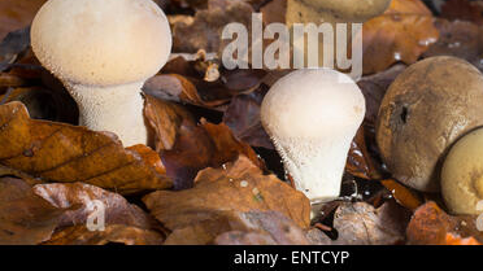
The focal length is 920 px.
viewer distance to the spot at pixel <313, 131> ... 36.4 cm
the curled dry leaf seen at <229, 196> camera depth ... 35.2 cm
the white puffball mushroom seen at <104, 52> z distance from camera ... 35.0 cm
